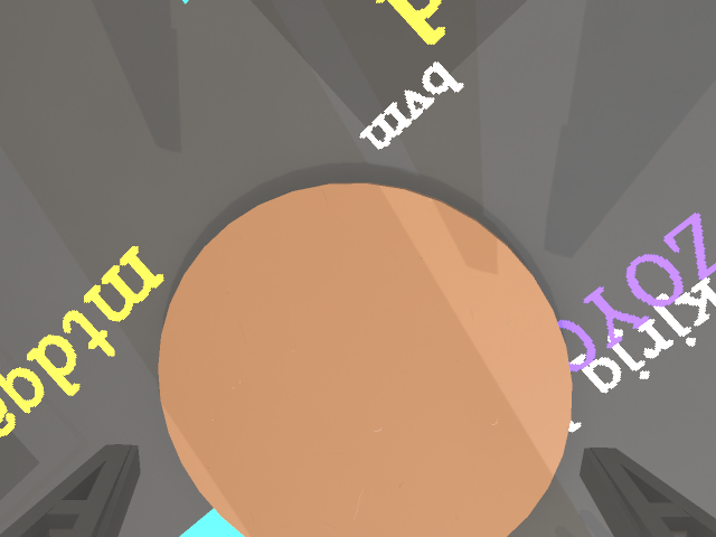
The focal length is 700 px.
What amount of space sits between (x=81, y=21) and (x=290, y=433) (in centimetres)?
10.8

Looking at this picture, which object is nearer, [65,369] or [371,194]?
[371,194]

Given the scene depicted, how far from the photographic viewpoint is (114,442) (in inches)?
6.95

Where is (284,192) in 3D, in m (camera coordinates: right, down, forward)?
(-0.017, -0.017, 0.158)

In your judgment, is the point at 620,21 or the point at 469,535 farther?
the point at 469,535

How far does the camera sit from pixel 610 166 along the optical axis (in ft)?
0.480

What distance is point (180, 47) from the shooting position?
0.510 feet

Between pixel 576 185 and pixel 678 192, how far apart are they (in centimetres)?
2.0

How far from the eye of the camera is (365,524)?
16.5 cm

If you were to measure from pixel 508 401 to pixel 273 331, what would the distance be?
0.055 metres

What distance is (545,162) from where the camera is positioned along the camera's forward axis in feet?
0.486

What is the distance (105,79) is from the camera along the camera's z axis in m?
0.159

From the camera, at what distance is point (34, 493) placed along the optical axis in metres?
0.183

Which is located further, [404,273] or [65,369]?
[65,369]

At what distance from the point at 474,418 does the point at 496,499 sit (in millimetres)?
20

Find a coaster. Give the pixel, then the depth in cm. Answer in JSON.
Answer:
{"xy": [365, 370], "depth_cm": 15.8}

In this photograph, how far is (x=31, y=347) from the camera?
175mm

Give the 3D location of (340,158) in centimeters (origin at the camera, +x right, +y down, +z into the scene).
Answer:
(-0.4, -2.4, 15.4)
